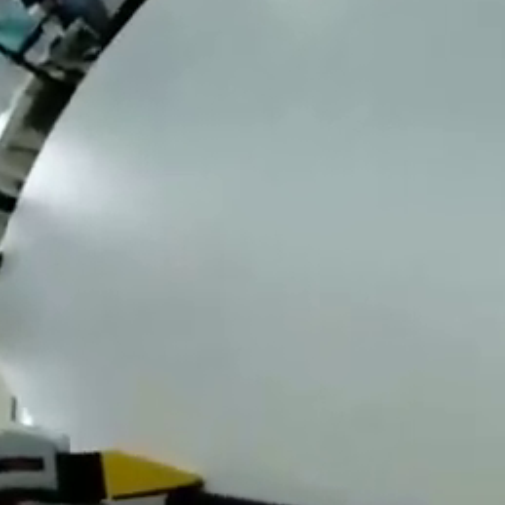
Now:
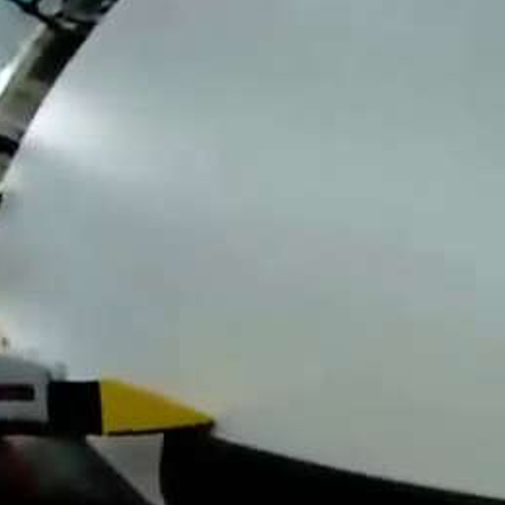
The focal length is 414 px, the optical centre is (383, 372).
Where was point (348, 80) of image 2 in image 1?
[316, 131]
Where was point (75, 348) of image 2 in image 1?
[80, 399]
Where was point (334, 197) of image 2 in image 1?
[307, 252]
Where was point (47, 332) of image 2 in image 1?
[54, 383]
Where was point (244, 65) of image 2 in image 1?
[221, 119]
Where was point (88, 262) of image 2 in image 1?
[88, 317]
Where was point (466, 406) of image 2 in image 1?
[438, 448]
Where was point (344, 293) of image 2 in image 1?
[319, 345]
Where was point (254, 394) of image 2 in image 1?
[244, 444]
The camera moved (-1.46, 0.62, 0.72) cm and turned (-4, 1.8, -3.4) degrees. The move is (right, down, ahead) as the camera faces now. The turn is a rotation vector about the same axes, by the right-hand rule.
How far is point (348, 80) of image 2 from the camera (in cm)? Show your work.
Same point in image 1: (316, 131)
Lens distortion: too large to triangulate
Depth ≈ 16.6 cm
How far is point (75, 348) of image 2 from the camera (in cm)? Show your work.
Same point in image 1: (80, 399)
Lens distortion: too large to triangulate
Depth ≈ 21.5 cm
